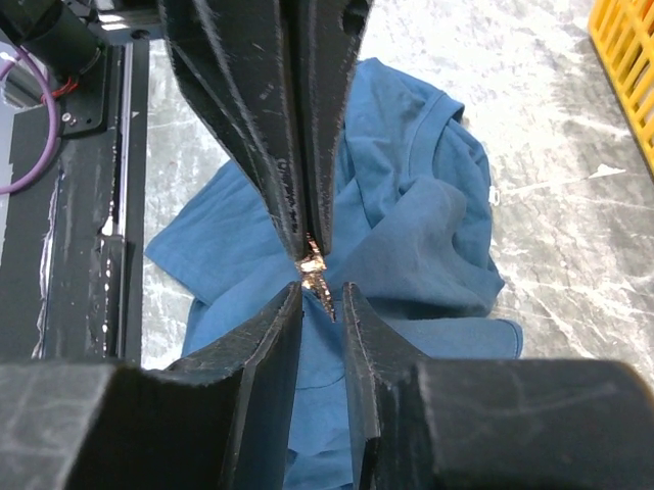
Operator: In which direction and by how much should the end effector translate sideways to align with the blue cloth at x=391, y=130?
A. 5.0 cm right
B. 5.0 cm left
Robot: A
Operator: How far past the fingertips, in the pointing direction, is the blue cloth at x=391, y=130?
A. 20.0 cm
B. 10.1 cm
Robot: A
